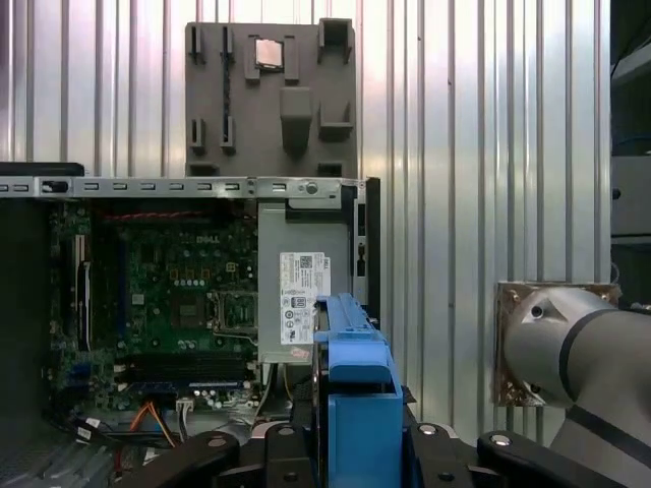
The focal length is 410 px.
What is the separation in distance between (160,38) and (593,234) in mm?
609

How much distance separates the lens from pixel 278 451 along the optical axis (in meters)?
0.103

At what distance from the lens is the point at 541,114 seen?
0.527 meters

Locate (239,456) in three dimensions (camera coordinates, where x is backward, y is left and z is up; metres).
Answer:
(-0.109, 0.023, -0.057)

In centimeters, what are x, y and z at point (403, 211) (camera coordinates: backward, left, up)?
(-51.3, -10.2, 4.7)

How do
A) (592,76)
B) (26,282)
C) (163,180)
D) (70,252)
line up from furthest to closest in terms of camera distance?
(592,76) > (70,252) > (26,282) > (163,180)

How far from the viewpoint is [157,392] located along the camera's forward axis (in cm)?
45.6

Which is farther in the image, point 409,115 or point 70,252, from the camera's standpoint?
point 409,115

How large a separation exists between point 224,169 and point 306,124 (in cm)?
15.2

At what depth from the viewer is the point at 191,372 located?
464 mm

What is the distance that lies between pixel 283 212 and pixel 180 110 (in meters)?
0.250

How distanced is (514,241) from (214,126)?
0.405 metres

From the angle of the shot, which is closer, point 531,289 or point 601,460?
point 601,460

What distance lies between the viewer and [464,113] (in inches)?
20.42

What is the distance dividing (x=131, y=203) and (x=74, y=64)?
0.285m

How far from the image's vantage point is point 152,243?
47.0 cm

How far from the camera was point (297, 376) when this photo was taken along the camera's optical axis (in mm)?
485

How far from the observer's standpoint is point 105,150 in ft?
1.593

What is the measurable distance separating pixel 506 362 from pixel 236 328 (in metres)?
0.338

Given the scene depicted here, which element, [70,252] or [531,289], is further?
[531,289]

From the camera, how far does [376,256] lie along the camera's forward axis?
335 millimetres

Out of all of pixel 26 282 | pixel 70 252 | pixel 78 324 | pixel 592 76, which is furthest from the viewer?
pixel 592 76

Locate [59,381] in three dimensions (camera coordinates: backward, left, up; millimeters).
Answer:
(-458, 302, -153)
